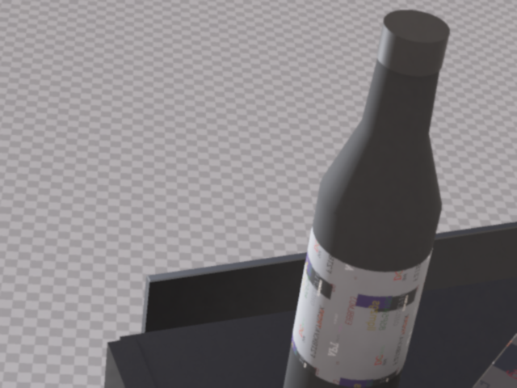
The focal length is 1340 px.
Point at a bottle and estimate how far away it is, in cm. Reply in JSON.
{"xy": [374, 222], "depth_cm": 61.9}
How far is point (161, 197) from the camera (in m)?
3.048
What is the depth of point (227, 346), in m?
0.750
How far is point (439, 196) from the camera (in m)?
0.639
